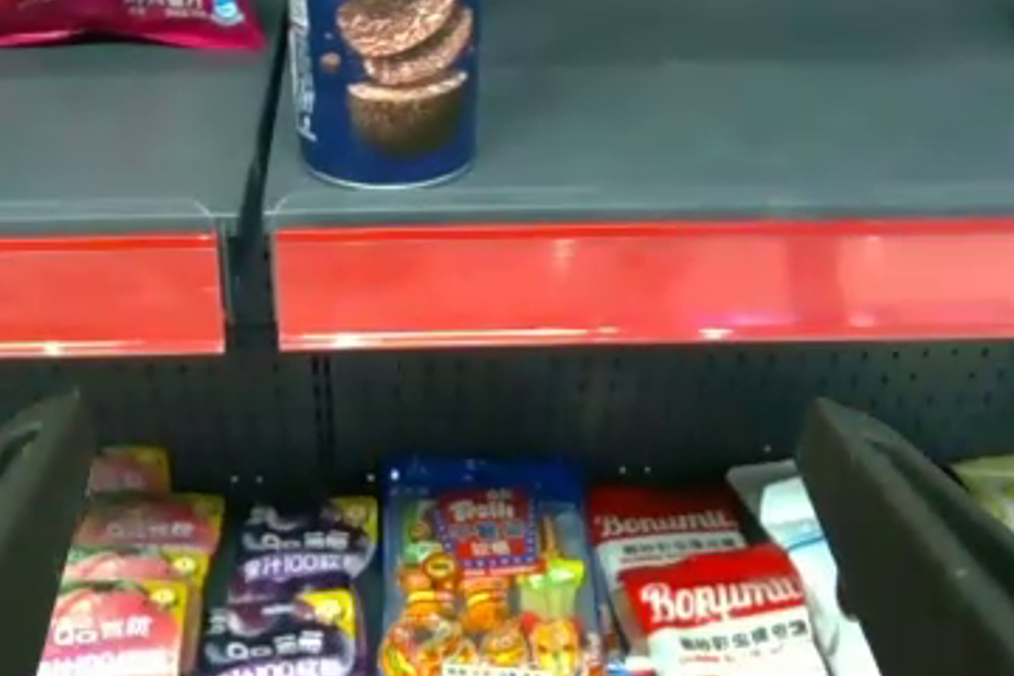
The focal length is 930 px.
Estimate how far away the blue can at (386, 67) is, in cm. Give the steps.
True span ≈ 6.1 cm
Endpoints: (294, 67), (477, 67)
Span in pixels = 477 − 294 = 183 px
Depth = focal length × true span / span in pixels = 930 × 6.1 / 183 = 31.0 cm
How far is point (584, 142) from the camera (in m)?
0.344
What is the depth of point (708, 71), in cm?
40.7
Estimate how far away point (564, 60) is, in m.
0.419
